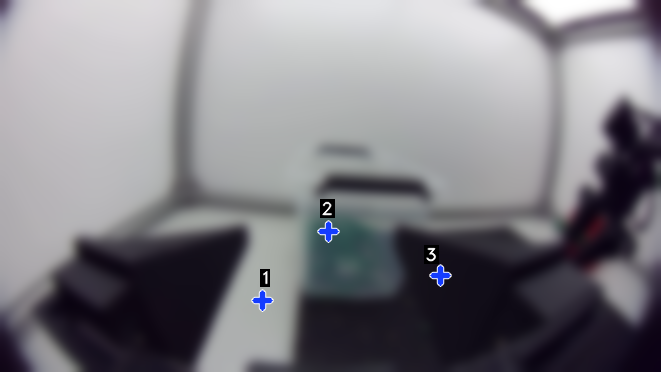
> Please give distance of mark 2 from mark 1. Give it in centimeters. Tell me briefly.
About 15.0 centimetres.
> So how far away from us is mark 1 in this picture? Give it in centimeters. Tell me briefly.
Looks like 28.8 centimetres.
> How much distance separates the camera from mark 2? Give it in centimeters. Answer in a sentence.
Its depth is about 25.7 centimetres.
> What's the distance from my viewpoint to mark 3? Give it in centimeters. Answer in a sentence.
I'd say 6.5 centimetres.
